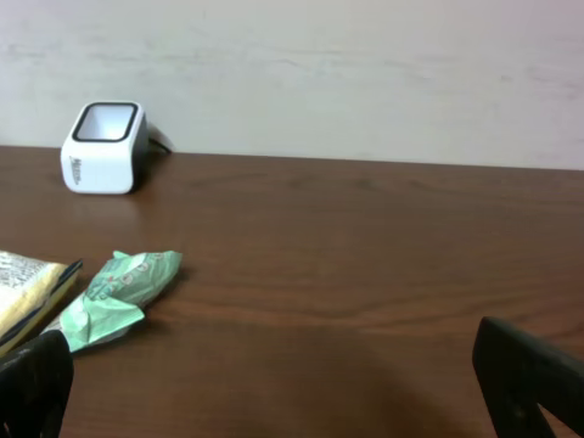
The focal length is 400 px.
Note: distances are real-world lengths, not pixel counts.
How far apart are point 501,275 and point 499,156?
0.888 feet

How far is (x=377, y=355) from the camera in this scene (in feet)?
0.97

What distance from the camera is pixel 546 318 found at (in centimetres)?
33.9

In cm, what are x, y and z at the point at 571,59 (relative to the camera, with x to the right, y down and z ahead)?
(35.3, -20.3, 52.2)

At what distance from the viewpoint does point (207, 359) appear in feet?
0.93

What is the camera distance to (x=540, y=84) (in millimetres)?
537

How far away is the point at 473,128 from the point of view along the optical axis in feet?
1.86

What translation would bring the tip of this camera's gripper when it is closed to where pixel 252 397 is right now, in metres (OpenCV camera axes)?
(-0.019, 0.084, 0.165)

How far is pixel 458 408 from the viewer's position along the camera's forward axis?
264 millimetres

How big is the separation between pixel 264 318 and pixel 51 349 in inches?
9.63

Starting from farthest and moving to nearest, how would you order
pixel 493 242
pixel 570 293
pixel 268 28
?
pixel 268 28 > pixel 493 242 > pixel 570 293

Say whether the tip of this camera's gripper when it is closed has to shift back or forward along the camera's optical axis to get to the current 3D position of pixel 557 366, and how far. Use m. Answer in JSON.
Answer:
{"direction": "back", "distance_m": 0.023}

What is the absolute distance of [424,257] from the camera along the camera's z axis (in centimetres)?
40.2

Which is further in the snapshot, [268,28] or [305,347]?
[268,28]

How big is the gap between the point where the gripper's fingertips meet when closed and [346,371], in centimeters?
20.6

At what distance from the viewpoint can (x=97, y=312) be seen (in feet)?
0.88

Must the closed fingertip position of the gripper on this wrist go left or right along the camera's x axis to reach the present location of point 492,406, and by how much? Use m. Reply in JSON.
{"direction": "right", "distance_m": 0.052}

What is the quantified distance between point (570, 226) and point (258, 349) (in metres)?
0.39

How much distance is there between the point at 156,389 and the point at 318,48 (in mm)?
442

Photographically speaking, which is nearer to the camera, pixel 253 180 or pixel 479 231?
pixel 479 231

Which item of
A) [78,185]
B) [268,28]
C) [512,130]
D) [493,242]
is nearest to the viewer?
[493,242]

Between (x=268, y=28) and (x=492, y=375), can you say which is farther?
(x=268, y=28)

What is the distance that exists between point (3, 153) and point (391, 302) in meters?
0.59

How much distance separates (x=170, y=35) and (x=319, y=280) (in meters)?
0.38

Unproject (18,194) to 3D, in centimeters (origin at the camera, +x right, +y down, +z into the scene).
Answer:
(-34.0, -3.1, 46.5)

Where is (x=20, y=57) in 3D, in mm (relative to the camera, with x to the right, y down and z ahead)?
(-382, -227, 523)

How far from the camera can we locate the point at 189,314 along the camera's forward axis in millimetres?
318
